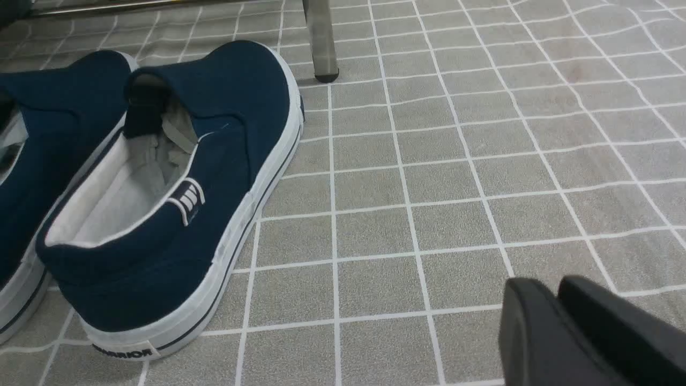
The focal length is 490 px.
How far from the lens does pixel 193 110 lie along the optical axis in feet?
1.032

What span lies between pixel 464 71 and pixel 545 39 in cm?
10.1

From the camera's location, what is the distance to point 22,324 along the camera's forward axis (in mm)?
306

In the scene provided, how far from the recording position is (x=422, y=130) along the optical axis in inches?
16.54

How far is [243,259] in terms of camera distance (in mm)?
332

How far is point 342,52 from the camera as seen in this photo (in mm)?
536

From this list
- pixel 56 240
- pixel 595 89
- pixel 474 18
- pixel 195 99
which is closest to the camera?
pixel 56 240

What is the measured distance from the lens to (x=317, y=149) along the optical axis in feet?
1.363

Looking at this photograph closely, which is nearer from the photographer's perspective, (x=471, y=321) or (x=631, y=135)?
(x=471, y=321)

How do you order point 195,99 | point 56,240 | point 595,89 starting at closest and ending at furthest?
point 56,240
point 195,99
point 595,89

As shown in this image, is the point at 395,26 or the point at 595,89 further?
the point at 395,26

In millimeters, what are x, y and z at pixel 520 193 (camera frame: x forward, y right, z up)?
(353, 121, 6)

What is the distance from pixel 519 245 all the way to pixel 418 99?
190mm

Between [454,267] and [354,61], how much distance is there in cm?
29.1

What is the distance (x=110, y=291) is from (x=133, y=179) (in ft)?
0.344

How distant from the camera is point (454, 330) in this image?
0.277 m

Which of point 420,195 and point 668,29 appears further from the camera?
point 668,29

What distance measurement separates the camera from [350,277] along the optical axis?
1.027 ft

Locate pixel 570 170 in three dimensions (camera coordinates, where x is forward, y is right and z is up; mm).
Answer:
(365, 162, 23)

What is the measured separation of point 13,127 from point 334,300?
0.296 m

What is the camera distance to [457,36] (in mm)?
533

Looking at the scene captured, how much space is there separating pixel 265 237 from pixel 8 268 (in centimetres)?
15.7

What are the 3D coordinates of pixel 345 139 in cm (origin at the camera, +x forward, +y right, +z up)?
(42.2, -0.6, 5.4)
